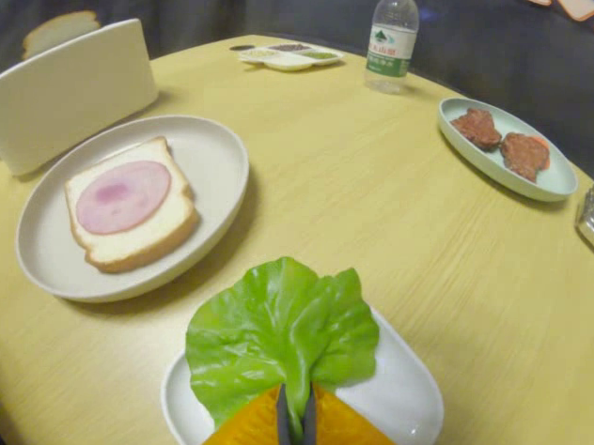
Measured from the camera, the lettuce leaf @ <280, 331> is 14.1 cm away.
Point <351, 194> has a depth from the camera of 26.9 cm.
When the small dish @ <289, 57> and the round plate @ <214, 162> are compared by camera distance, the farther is the small dish.
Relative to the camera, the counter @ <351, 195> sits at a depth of 26.8 cm.
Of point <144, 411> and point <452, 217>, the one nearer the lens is point <144, 411>.
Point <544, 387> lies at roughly 14.8 cm from the camera.
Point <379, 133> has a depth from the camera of 34.2 cm.
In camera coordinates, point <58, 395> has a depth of 13.0 cm.
